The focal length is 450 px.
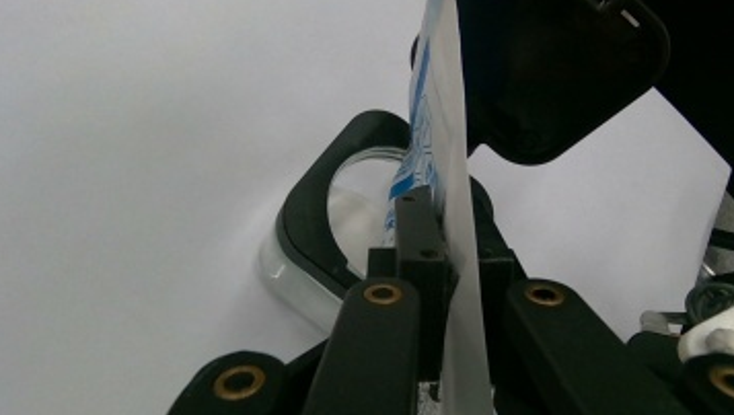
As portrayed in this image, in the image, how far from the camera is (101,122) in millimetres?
225

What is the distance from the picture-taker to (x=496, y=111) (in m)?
0.18

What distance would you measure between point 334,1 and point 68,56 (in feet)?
0.52

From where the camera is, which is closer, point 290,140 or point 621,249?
point 290,140

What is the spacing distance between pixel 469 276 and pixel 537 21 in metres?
0.11

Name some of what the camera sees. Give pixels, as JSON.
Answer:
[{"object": "film", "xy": [459, 177]}]

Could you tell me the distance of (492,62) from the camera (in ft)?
0.55

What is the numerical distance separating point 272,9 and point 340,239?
152 millimetres

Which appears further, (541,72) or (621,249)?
(621,249)

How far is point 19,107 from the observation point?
215mm

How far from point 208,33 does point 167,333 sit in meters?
0.17

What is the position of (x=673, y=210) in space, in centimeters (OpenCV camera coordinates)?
(25.9, 0.2, 36.0)

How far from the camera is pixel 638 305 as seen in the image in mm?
312

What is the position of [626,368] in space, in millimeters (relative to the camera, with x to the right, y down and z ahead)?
(34, 21, 56)

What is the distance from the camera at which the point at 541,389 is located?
0.06 metres

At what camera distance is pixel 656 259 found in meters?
0.34

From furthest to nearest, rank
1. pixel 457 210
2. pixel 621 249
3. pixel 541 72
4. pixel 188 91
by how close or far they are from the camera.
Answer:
pixel 621 249, pixel 188 91, pixel 541 72, pixel 457 210

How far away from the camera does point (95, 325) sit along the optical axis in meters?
0.20
